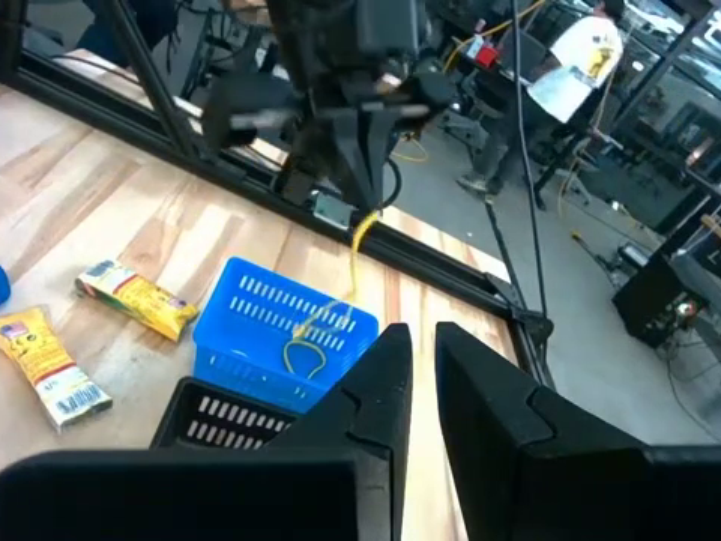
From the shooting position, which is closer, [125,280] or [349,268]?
[125,280]

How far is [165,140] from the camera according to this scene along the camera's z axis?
2.010ft

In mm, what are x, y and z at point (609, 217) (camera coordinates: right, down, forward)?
(2389, -514, 4545)

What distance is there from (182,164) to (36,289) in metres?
0.266

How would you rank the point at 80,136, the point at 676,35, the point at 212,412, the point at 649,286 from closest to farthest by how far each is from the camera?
the point at 212,412 < the point at 80,136 < the point at 649,286 < the point at 676,35

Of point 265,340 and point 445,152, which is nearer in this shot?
point 265,340

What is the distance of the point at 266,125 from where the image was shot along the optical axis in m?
0.318

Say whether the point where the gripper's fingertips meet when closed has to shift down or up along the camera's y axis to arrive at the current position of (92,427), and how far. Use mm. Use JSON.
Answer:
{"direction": "down", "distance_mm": 88}

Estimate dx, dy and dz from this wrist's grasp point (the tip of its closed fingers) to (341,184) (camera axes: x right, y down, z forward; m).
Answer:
(-0.029, -0.079, 0.239)

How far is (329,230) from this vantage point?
655mm

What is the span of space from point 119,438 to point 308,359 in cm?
17.9

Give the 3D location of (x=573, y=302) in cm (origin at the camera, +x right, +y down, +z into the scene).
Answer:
(136.4, 20.5, 305.5)

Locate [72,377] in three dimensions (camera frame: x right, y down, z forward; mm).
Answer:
(-190, 71, 333)

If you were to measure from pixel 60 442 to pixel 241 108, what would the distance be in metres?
0.241

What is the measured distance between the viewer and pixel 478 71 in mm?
3620

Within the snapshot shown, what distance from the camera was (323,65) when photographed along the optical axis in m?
0.324

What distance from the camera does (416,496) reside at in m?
0.417

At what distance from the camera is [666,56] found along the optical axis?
3680 mm

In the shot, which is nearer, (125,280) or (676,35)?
(125,280)

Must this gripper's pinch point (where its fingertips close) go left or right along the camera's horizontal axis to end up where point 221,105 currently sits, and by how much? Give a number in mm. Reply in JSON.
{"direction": "left", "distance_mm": 99}

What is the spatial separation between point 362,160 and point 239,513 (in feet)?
1.037

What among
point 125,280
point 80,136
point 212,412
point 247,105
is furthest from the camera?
point 80,136

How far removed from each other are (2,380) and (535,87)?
376.4cm

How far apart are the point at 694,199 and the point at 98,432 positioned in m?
4.822

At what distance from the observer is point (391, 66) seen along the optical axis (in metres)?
0.330

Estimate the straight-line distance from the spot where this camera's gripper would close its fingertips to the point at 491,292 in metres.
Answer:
0.662

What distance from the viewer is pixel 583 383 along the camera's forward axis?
93.41 inches
